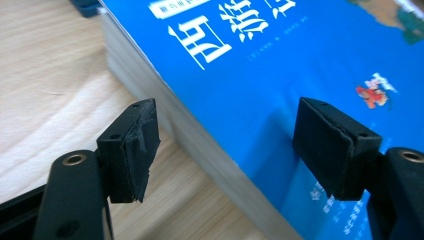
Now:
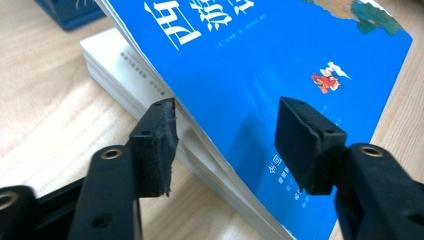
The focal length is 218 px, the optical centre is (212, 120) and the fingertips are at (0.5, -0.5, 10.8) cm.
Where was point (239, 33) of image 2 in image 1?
[276, 40]
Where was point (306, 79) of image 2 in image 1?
[350, 91]
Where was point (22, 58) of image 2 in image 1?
[33, 41]
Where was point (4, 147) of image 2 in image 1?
[4, 142]
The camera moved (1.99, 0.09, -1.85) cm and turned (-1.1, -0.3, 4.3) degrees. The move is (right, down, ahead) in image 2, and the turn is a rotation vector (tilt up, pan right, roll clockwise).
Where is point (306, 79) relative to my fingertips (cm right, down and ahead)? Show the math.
Same point in image 1: (350, 91)
Lens distortion: small
Corrected for the turn = (350, 91) rotated by (1.1, 0.3, -4.3) degrees = (349, 76)
Parallax in x = 349 − 306 = 43 px
Pixels from centre = 349 − 212 = 137 px
Depth = (focal length × move right − pixels from centre × move ahead) / parallax = (218 × 1.99 − 137 × (-1.85)) / 43 = (433.82 − (-253.45)) / 43 = 687.27 / 43 = 16.0 cm
Right of the camera = (x − centre x) × depth / focal length = (306 − 212) × 16.0 / 218 = 6.9 cm
Down from the camera = (y − centre y) × depth / focal length = (79 − 120) × 16.0 / 218 = -3.0 cm
From the fingertips = (right, down, depth) − fingertips = (6.9, -3.0, 16.0) − (0.5, -0.5, 10.8) = (6.4, -2.5, 5.2) cm
Is that point where the fingertips would close? no
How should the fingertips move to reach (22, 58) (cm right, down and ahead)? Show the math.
Same point in image 1: (33, 41)
Lens distortion: small
Corrected for the turn = (33, 41) rotated by (1.1, 0.3, -4.3) degrees = (28, 50)
Parallax in y = 50 − 58 = -8 px, too small to triangulate
Depth by eye ≈ 14.5 cm
Right of the camera ≈ -12.8 cm
Down from the camera ≈ -4.2 cm
From the fingertips = (right, down, depth) − fingertips = (-12.8, -4.2, 14.5) − (0.5, -0.5, 10.8) = (-13.3, -3.7, 3.7) cm
Is that point where the fingertips would close? no
